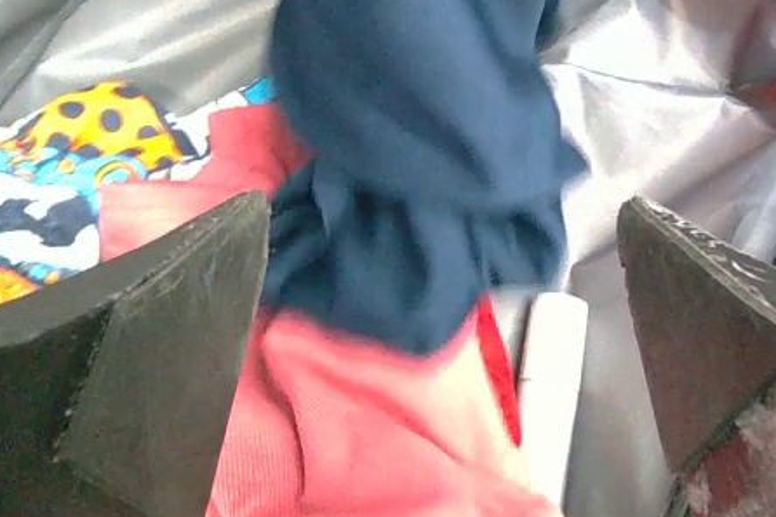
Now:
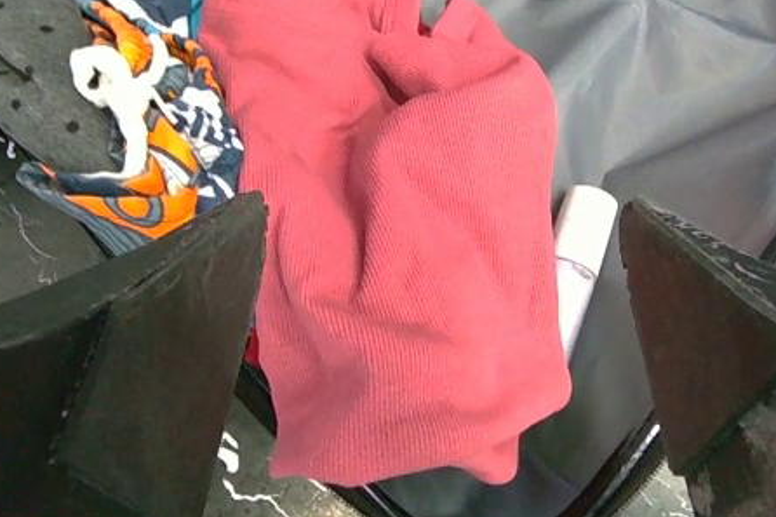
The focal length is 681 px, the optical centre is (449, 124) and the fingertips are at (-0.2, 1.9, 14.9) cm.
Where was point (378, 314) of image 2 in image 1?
[327, 506]
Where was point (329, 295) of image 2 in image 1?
[271, 507]
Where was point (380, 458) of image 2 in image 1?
out of view
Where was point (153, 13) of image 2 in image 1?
[50, 236]
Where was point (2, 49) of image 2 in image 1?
out of view
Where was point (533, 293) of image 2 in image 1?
[504, 432]
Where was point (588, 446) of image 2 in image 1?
out of view
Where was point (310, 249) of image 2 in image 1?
[242, 467]
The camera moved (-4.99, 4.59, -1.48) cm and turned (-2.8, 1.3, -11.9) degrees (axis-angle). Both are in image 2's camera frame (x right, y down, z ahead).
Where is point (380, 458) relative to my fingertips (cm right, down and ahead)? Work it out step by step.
Match in image 1: out of view, so can't triangulate
Depth by eye ≈ 21.1 cm
Right of the camera = (x − centre x) × depth / focal length = (380 − 449) × 21.1 / 681 = -2.1 cm
Down from the camera = (y − centre y) × depth / focal length = (458 − 124) × 21.1 / 681 = 10.3 cm
Offset = (right, down, depth) − fingertips = (-2.1, 10.3, 21.1) − (-0.2, 1.9, 14.9) = (-1.9, 8.4, 6.2) cm
Between the fingers? no
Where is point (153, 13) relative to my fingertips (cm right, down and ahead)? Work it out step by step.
Match in image 1: (50, 236)
Lens distortion: small
With the camera's turn undone = (50, 236) rotated by (2.8, -1.3, 11.9) degrees = (19, 117)
Disparity in x = 19 − 153 = -134 px
Pixels from centre = 19 − 449 = -430 px
Depth = (focal length × move right − pixels from centre × move ahead) / disparity = (681 × (-4.99) − (-430) × (-1.48)) / (-134) = (-3398.19 − 636.4) / (-134) = -4034.59 / (-134) = 30.1 cm
Right of the camera = (x − centre x) × depth / focal length = (153 − 449) × 30.1 / 681 = -13.1 cm
Down from the camera = (y − centre y) × depth / focal length = (13 − 124) × 30.1 / 681 = -4.9 cm
Offset = (right, down, depth) − fingertips = (-13.1, -4.9, 30.1) − (-0.2, 1.9, 14.9) = (-12.9, -6.8, 15.2) cm
Between the fingers? no
